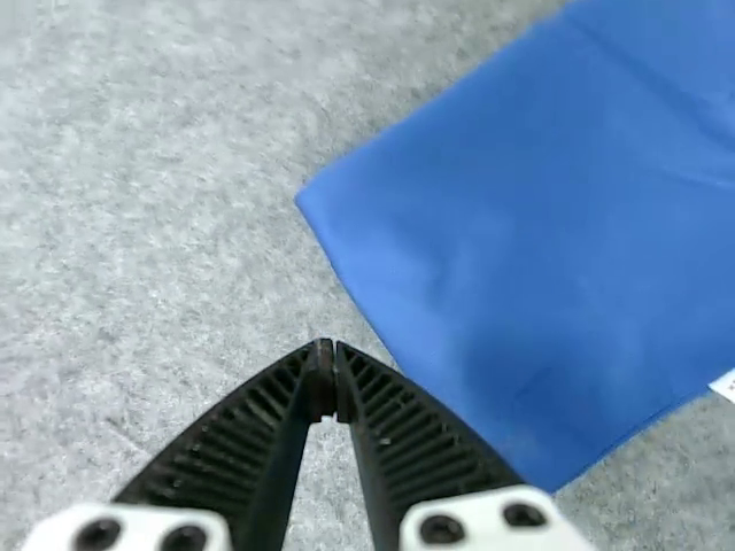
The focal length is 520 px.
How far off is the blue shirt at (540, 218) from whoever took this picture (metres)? 0.201
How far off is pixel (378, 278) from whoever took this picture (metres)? 0.201
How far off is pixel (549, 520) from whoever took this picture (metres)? 0.073
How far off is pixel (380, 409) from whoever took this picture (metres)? 0.103
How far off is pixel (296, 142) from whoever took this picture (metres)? 0.211
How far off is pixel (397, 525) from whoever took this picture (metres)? 0.076
